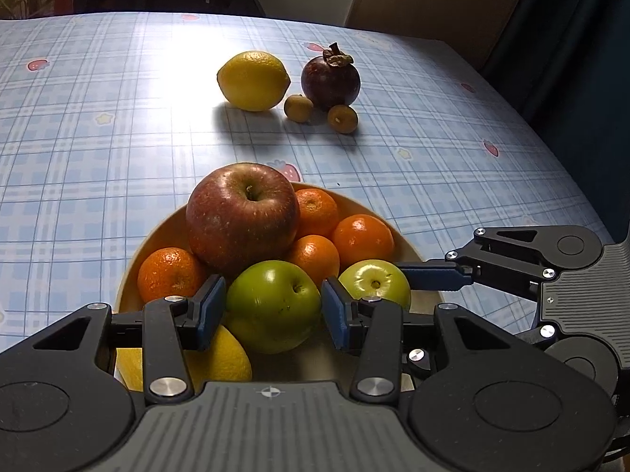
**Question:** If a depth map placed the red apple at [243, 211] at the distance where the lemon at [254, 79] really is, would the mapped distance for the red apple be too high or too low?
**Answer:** Too high.

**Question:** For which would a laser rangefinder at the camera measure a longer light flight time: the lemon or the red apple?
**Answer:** The lemon.

